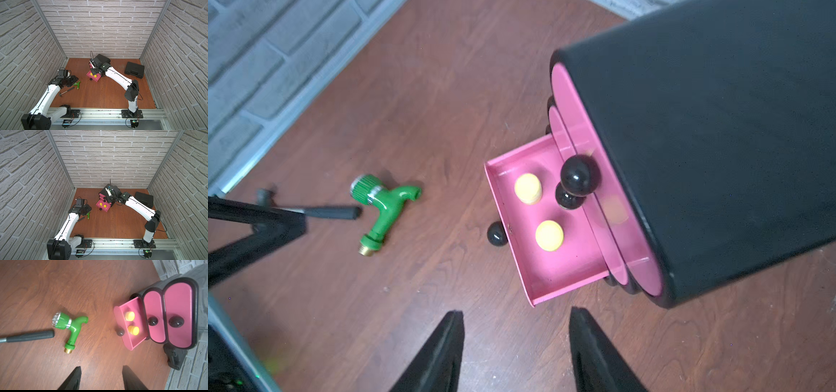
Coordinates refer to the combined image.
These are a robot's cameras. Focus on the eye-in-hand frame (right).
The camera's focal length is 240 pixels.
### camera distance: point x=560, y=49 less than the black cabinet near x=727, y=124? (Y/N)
N

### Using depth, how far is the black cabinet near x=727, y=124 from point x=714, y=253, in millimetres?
roughly 76 millimetres

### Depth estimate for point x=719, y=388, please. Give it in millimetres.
It's 279 millimetres away.

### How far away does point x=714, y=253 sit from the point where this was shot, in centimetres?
Looks like 13.7 centimetres.

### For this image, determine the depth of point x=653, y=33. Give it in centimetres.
Maybe 17.1 centimetres.

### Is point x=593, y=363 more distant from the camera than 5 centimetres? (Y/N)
Y

